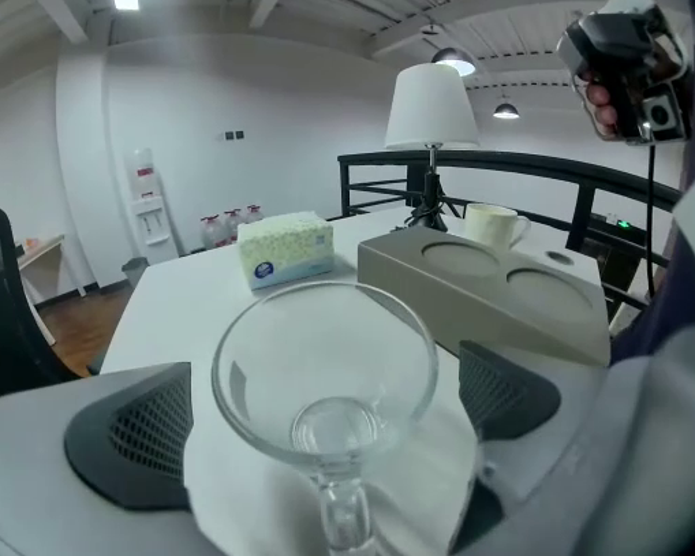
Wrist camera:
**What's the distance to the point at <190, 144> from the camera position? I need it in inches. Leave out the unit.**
60.1

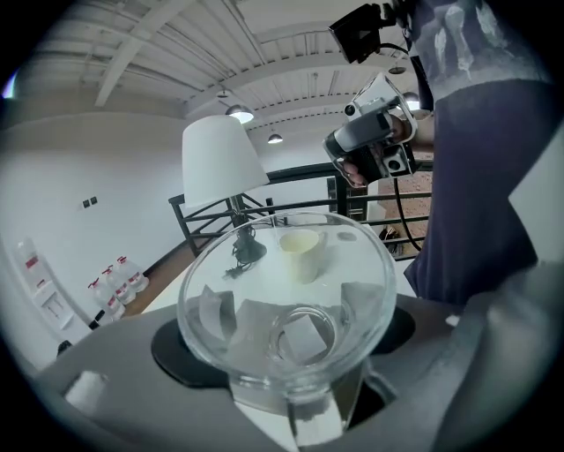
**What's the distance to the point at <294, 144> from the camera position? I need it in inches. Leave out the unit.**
183.2

